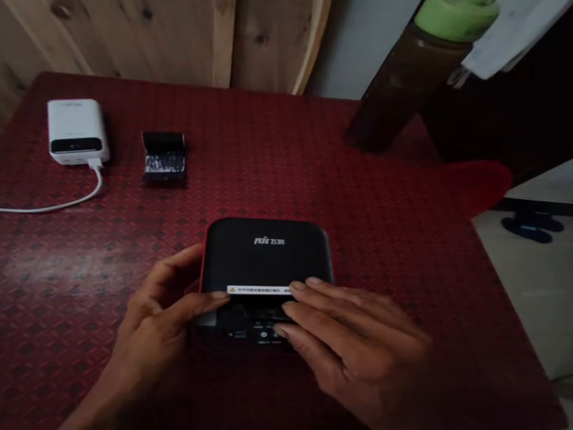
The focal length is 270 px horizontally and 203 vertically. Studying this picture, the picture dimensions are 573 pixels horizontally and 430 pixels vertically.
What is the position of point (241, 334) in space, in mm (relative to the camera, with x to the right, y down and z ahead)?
(-36, 125, 196)

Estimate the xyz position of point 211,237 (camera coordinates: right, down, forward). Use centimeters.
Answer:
(-7.0, 2.8, 24.7)

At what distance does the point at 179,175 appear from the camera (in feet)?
1.279

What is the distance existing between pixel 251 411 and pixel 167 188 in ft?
1.229

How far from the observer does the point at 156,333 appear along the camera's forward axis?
0.158m

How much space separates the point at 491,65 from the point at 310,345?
33.37 inches

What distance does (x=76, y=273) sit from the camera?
0.288 meters

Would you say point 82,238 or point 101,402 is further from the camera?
point 82,238

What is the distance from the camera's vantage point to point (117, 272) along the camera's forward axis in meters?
0.298

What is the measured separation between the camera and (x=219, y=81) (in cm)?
63.6

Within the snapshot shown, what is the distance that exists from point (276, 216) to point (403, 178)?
0.827 feet

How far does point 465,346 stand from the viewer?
1.102ft

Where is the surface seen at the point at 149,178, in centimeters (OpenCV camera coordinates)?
(-20.2, -6.8, 39.7)

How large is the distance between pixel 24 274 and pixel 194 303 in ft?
0.819

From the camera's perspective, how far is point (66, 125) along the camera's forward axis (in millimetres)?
387

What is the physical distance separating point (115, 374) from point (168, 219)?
25.1 centimetres

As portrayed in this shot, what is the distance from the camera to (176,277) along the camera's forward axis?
0.234 meters

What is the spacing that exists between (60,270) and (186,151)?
0.938ft

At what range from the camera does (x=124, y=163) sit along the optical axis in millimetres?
405
